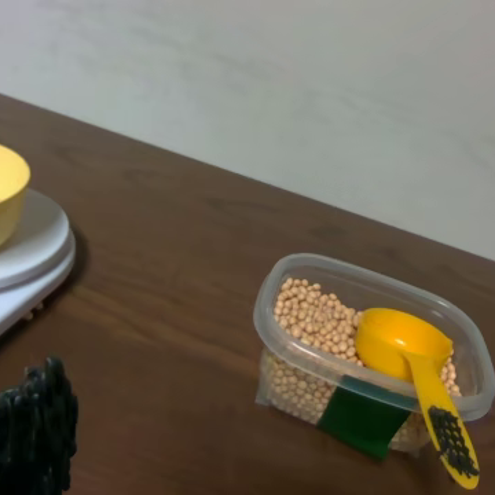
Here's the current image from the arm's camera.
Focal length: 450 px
[INFO] fingers to the tub at (373, 351) forward along the tool axis (cm): 16.2
[INFO] gripper lateral delta to the tub at (373, 351) (cm; use signs: + is right): +5.3
